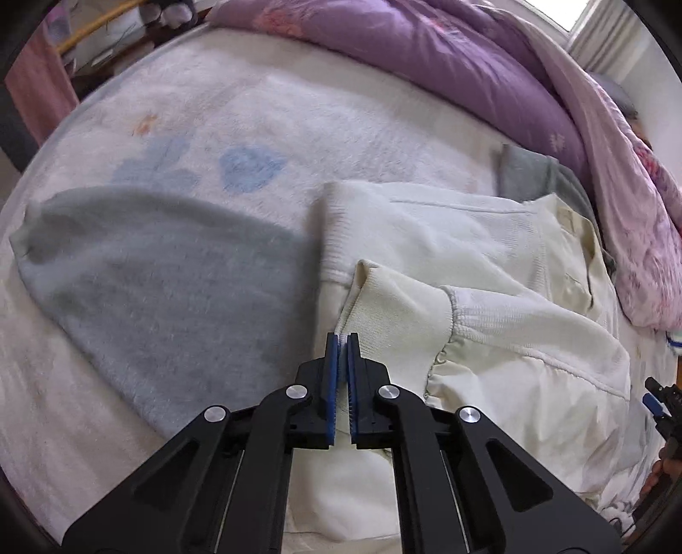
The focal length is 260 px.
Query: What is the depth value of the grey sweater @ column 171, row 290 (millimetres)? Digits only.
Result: 150
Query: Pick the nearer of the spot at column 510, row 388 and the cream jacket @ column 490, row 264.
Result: spot at column 510, row 388
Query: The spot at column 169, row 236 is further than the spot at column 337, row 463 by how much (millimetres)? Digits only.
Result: 34
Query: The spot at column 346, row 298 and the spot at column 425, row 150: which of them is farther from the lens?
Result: spot at column 425, row 150
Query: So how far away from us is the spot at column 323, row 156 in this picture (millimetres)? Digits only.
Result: 212
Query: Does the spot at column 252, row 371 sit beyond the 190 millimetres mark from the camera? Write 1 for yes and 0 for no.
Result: 0
